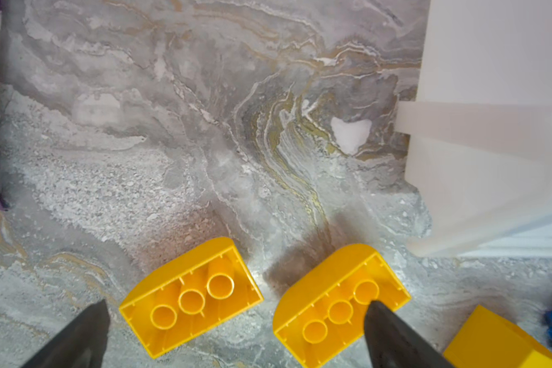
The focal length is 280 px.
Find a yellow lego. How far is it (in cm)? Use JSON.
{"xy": [318, 321], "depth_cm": 14.3}
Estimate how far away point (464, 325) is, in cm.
16.9
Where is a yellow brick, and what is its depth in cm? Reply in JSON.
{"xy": [500, 357], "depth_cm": 14.7}
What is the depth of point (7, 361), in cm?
16.6
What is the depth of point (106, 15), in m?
0.133
